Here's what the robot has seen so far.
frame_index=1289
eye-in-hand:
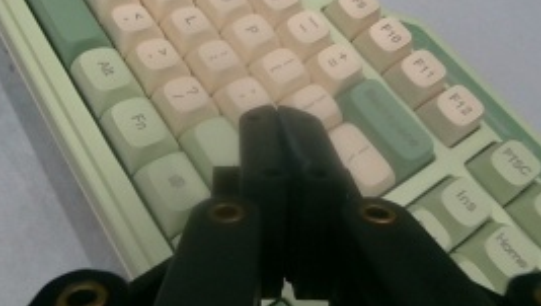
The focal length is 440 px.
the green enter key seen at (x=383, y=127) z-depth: 15.4 centimeters
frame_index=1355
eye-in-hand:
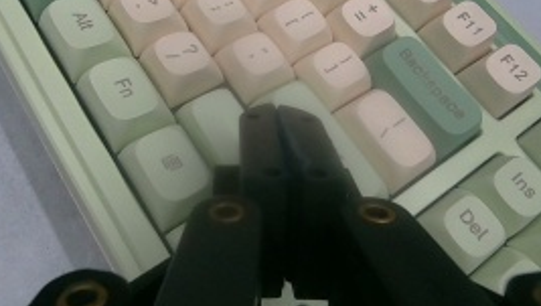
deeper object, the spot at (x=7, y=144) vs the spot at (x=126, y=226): the spot at (x=7, y=144)
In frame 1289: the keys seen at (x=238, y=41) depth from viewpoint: 16.3 centimeters
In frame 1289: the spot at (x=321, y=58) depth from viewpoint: 16.3 centimeters
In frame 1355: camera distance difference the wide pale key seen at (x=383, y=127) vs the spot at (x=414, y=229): 5.0 centimeters
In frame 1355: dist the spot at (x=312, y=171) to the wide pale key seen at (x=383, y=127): 4.8 centimeters
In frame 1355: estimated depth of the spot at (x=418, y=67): 13.0 centimeters
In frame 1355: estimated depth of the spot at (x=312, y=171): 8.0 centimeters
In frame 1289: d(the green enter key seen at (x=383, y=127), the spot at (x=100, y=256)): 10.4 centimeters
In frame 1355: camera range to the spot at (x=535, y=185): 12.2 centimeters
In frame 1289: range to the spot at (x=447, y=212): 14.4 centimeters
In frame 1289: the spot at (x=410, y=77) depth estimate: 16.5 centimeters
